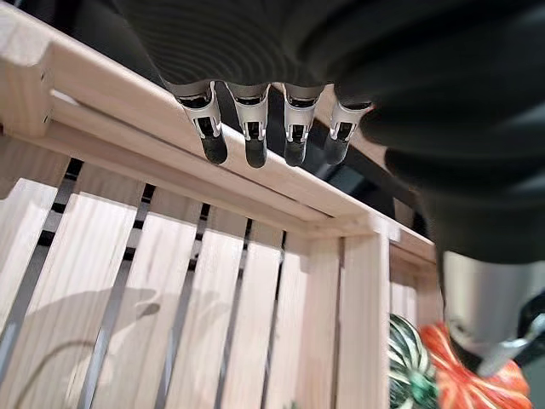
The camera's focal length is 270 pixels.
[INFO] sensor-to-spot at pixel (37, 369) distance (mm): 256
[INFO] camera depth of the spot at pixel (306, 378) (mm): 427
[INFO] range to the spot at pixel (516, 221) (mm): 78
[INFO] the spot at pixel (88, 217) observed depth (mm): 295
